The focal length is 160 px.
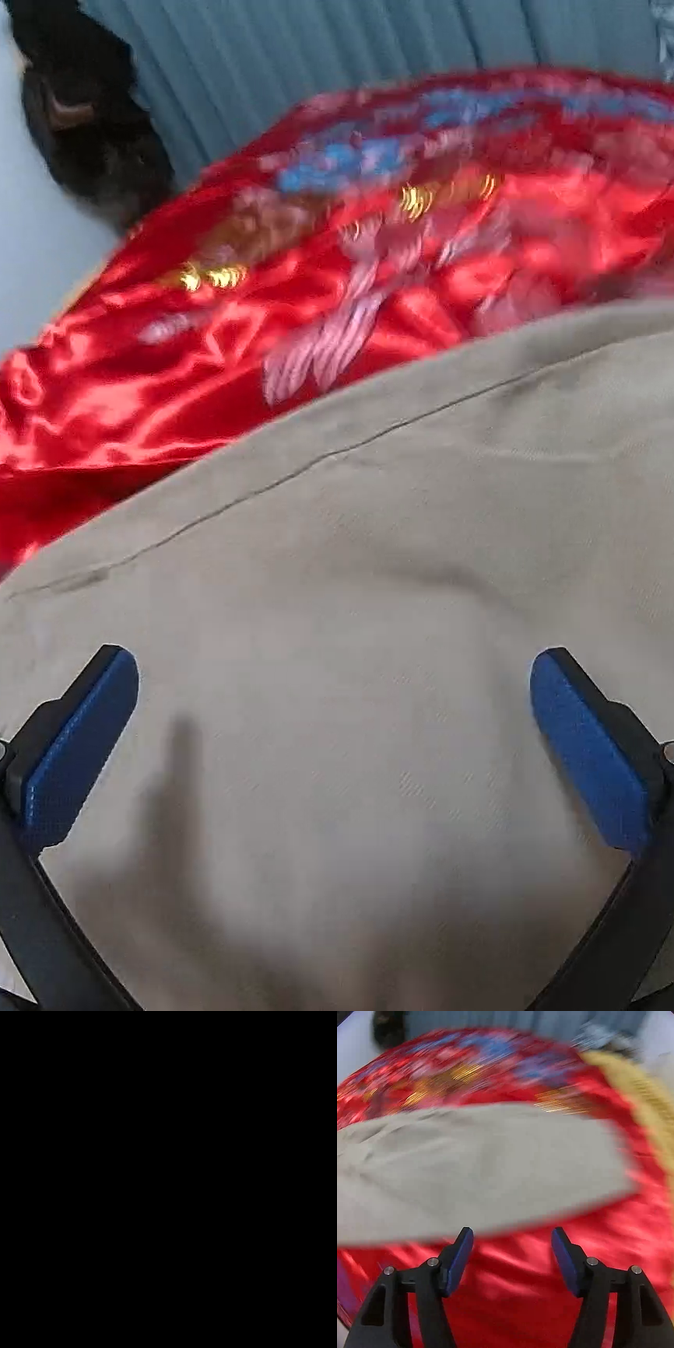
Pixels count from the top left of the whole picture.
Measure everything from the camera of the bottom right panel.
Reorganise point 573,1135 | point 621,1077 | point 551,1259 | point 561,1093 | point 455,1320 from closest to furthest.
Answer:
point 455,1320
point 551,1259
point 573,1135
point 561,1093
point 621,1077

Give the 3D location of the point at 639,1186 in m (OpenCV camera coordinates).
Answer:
(0.272, 0.009, 0.239)

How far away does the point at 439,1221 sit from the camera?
175 millimetres

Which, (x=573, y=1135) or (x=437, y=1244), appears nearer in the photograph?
(x=437, y=1244)

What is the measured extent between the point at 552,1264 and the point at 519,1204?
0.086 meters

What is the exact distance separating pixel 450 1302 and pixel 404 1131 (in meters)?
0.282

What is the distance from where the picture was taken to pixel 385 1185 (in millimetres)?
187

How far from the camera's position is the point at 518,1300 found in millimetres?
140

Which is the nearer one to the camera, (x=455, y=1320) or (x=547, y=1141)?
(x=455, y=1320)

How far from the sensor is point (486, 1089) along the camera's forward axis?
1.081 feet

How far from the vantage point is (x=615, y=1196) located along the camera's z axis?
0.730 ft

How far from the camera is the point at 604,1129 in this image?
309 millimetres

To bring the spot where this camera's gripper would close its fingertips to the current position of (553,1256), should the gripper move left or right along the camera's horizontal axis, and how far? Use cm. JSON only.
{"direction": "right", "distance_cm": 5.2}

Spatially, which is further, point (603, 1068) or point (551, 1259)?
point (603, 1068)

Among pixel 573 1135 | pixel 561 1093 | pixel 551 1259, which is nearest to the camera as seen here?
pixel 551 1259

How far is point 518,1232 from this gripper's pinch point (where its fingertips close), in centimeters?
6.0

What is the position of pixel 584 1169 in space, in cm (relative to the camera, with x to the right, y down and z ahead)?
(13.3, -1.8, 24.4)

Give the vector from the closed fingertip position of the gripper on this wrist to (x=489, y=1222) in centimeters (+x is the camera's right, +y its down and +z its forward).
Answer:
(-2.6, 0.6, 5.7)

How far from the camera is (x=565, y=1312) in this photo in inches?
5.16

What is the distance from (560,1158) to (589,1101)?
26.3 centimetres

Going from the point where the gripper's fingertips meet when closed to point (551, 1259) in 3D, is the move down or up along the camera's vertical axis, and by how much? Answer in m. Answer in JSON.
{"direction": "down", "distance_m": 0.051}

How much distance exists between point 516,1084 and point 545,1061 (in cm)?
31.0

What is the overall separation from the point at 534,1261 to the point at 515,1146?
171 mm

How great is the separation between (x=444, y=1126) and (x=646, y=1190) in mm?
419

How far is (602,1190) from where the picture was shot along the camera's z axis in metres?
0.227

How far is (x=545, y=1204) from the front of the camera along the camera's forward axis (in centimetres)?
20.4

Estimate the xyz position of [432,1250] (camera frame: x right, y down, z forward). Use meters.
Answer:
(-0.084, 0.079, 0.156)
